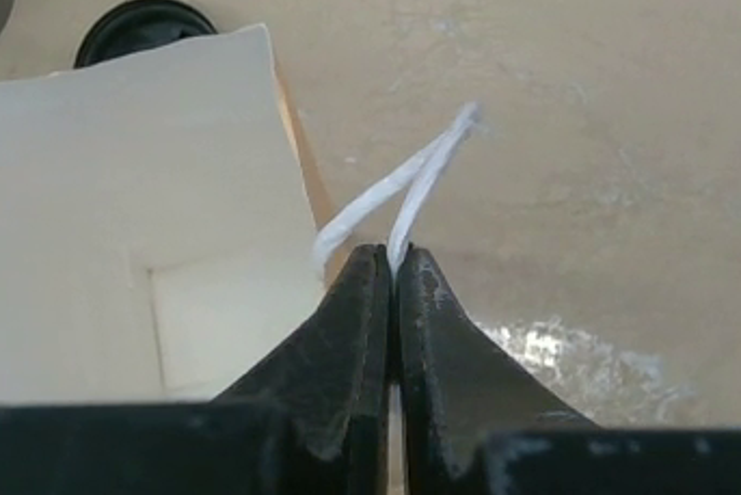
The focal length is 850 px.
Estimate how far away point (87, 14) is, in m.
0.52
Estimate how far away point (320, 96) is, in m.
0.51
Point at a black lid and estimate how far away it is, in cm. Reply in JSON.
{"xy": [139, 24], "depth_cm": 50.6}
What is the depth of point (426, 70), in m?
0.51
